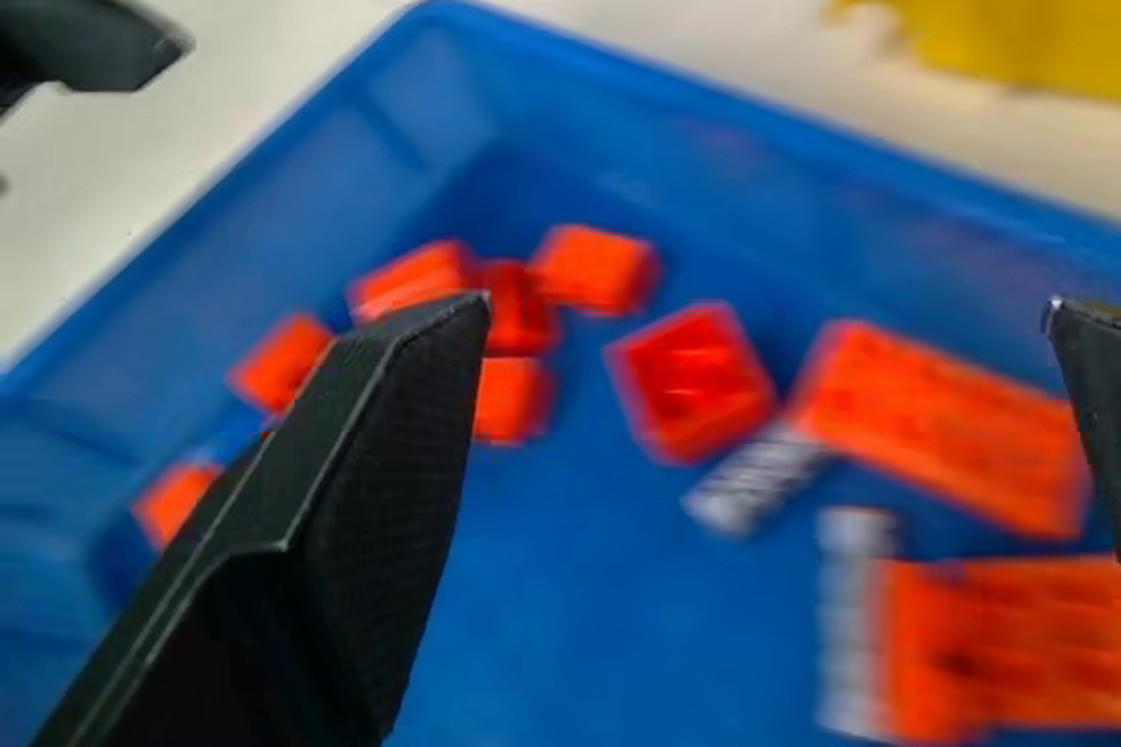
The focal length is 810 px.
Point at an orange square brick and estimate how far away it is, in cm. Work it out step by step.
Location: (602, 273)
Opposite edges: (586, 309), (606, 232)
Size in the image = sqrt((606 - 586)^2 + (309 - 232)^2) = 80 px
Physical size: about 2.5 cm
Depth = focal length * physical size / size in the image = 810 * 2.5 / 80 = 25.3 cm
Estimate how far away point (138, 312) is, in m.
0.26
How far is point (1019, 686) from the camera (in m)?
0.15
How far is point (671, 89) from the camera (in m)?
0.21
